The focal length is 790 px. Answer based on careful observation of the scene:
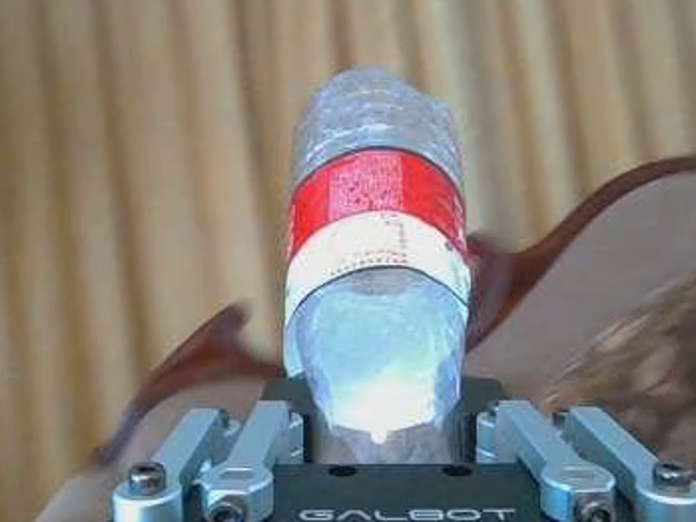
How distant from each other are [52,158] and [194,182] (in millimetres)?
396

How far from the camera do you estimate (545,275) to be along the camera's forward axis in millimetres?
1778

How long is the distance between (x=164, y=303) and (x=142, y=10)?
32.83 inches

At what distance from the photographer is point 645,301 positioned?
1621mm

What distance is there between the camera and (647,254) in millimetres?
1724

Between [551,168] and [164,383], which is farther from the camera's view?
[551,168]

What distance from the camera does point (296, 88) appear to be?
2221 mm

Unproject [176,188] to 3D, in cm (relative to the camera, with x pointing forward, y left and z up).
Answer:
(221.6, 48.6, 20.8)

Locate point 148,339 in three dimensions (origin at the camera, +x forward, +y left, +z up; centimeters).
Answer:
(222.5, 56.2, -22.0)

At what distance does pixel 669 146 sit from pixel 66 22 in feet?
5.851

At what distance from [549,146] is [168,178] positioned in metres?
1.117

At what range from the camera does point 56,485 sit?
218.9cm

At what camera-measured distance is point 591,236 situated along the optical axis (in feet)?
5.836

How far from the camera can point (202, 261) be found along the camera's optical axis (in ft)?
7.330

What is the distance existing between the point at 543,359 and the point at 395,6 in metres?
1.131

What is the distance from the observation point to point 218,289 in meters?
2.226

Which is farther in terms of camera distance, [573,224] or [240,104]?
[240,104]

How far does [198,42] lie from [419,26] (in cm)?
63.7

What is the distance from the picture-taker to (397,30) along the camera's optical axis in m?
2.247

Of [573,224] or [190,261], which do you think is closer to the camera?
[573,224]

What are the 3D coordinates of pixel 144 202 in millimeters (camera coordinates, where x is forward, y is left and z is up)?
(2207, 574, 168)
